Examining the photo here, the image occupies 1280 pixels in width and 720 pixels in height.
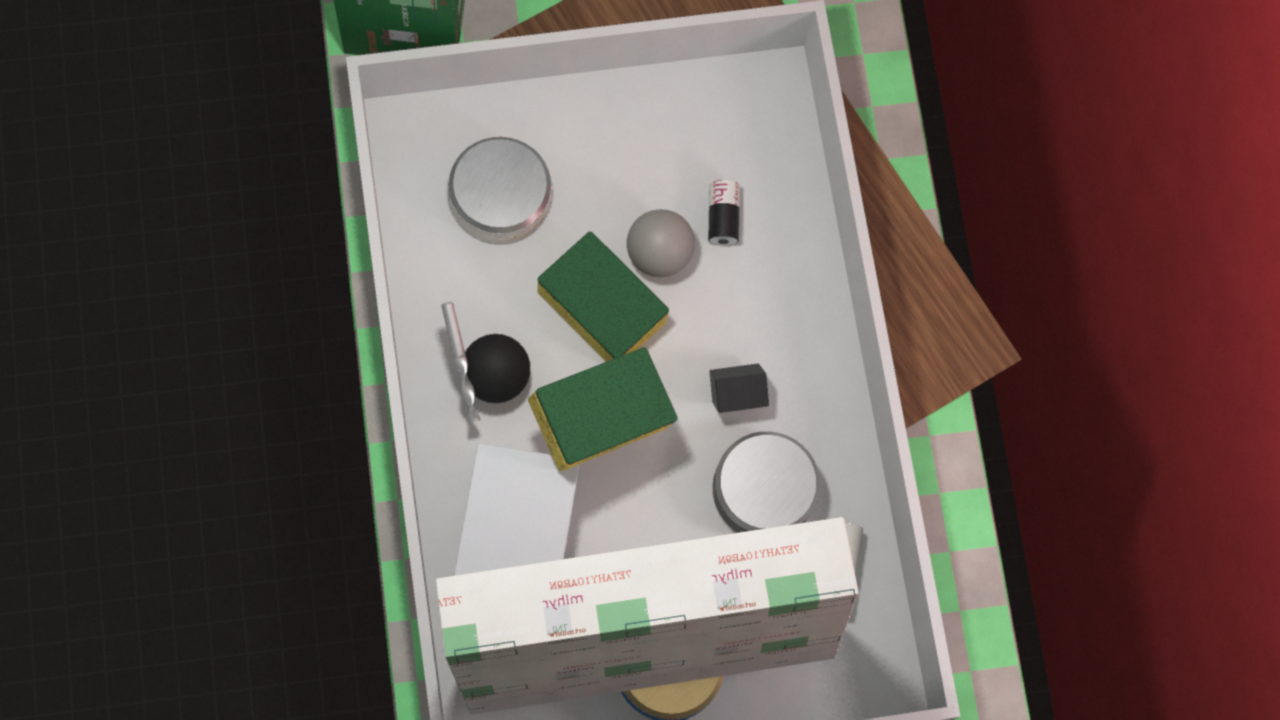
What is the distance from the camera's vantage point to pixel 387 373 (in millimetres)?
1637

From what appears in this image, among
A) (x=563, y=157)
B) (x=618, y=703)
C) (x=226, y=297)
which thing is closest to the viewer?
(x=618, y=703)

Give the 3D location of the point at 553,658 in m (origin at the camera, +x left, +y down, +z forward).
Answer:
(0.061, 0.211, 1.469)

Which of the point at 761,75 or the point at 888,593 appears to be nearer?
the point at 888,593

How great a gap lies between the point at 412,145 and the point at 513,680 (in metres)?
0.494

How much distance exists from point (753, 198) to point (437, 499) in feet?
1.216

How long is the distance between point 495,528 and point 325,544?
978mm

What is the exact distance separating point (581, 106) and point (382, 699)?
3.261 feet

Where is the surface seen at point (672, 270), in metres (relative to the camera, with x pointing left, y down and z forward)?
(-0.027, -0.074, 1.710)

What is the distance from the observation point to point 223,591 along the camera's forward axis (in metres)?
2.531

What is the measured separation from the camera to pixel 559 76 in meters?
1.787

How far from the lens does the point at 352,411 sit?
259.8 centimetres

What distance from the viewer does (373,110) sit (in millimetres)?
1770

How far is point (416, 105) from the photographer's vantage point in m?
1.773

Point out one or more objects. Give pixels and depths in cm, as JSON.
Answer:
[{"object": "ball", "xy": [497, 368], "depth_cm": 166.0}, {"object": "sponge", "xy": [602, 298], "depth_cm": 169.9}]

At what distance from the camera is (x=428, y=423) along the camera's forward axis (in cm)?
170.2

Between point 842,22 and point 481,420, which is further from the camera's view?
point 842,22

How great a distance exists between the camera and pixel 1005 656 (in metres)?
1.683
